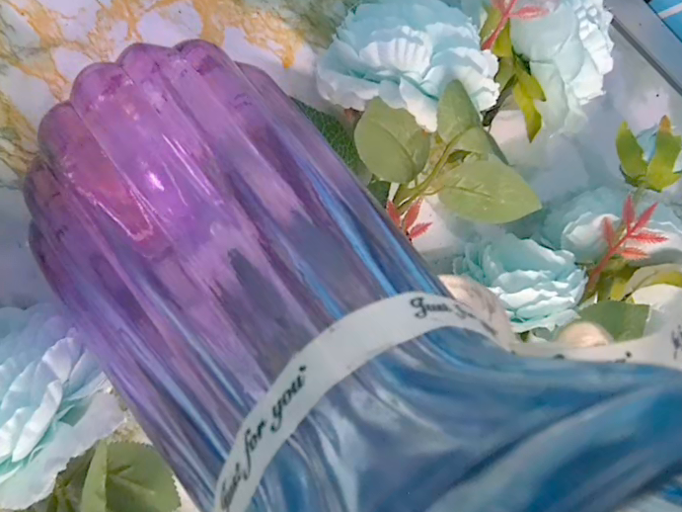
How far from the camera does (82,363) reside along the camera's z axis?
0.213 metres

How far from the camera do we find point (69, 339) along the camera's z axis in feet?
0.701

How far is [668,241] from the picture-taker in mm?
349

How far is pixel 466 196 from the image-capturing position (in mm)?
309

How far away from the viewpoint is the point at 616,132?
0.418 m

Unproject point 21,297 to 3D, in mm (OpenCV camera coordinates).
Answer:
(-126, 15, 244)

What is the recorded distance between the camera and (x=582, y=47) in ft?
1.026

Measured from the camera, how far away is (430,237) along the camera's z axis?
1.129 ft

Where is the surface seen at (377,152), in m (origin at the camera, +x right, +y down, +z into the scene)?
(0.014, -0.042, 0.299)

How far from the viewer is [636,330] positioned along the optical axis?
1.082ft

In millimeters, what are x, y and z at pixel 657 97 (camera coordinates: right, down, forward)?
(185, -88, 438)

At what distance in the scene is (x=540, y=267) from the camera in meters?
0.331
